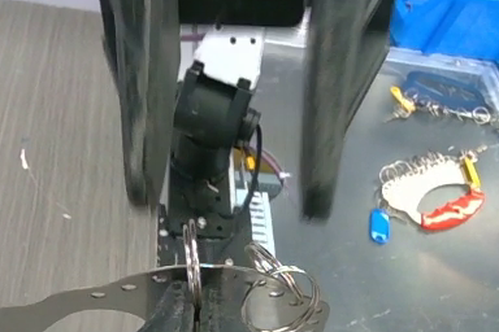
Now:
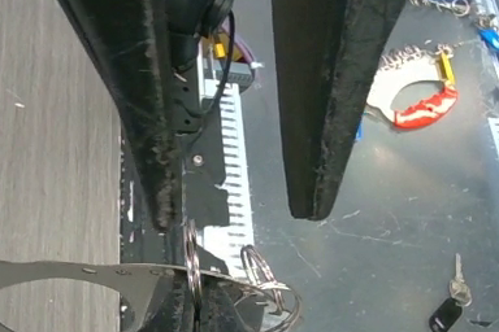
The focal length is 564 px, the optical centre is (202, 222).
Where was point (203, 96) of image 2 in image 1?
[234, 204]
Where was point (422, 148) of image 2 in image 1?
[452, 248]
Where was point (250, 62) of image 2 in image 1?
[278, 173]
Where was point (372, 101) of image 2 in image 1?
[397, 205]
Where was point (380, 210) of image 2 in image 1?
[411, 309]
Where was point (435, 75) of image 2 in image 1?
[461, 179]
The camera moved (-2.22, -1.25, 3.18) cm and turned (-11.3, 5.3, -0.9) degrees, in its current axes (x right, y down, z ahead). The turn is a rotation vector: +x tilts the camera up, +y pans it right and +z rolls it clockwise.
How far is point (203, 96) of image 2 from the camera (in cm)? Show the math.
Same point in image 1: (234, 204)
Lens distortion: small
Without the rotation = (234, 204) rotated by (11.3, -5.3, 0.9) degrees = (183, 91)
Disparity in x = 183 - 203 = -20 px
Pixels from centre = 183 - 202 = -19 px
Depth = (focal length * move right - pixels from centre * move ahead) / disparity = (564 * (-2.22) - (-19) * 3.18) / (-20) = (-1252.08 - (-60.42)) / (-20) = -1191.66 / (-20) = 59.6 cm
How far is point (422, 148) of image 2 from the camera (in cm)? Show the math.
Same point in image 1: (452, 248)
Lens distortion: small
Without the rotation = (452, 248) rotated by (11.3, -5.3, 0.9) degrees = (394, 141)
Disparity in x = 394 - 422 = -28 px
Pixels from centre = 394 - 202 = 192 px
Depth = (focal length * move right - pixels from centre * move ahead) / disparity = (564 * (-2.22) - 192 * 3.18) / (-28) = (-1252.08 - 610.56) / (-28) = -1862.64 / (-28) = 66.5 cm
